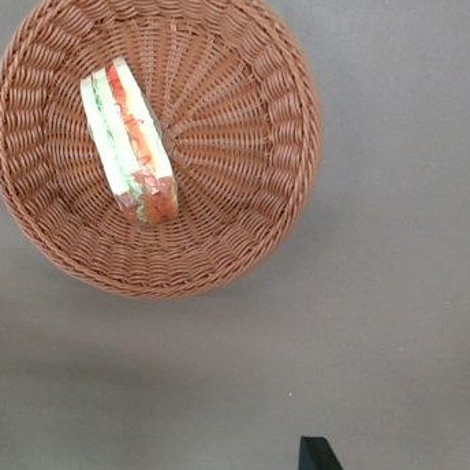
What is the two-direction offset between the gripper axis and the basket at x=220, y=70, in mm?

right by 45; up by 185

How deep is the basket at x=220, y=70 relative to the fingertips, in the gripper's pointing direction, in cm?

36.2

